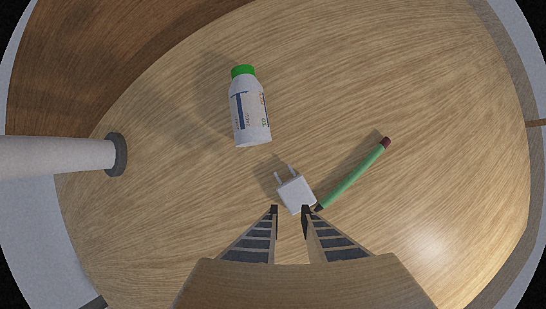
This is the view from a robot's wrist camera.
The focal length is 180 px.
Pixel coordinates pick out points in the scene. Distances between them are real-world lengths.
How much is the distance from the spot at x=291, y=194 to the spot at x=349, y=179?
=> 7.2 cm
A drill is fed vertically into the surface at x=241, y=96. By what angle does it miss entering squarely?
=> 2 deg
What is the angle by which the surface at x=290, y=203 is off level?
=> 1 deg
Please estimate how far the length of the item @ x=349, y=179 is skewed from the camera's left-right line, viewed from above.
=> 43 deg
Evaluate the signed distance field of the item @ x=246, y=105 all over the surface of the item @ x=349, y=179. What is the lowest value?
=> 9.4 cm
